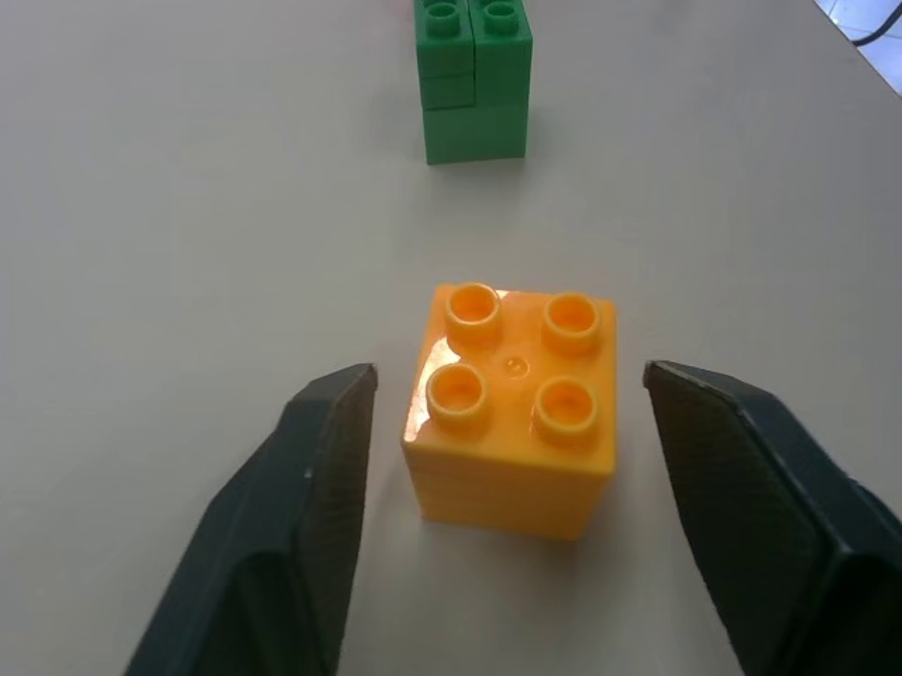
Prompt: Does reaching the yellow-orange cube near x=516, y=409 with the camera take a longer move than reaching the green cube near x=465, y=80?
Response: no

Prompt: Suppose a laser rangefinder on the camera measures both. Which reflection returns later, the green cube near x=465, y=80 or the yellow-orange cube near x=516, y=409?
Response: the green cube

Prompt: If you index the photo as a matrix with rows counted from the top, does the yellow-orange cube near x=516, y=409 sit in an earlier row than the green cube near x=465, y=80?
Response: no

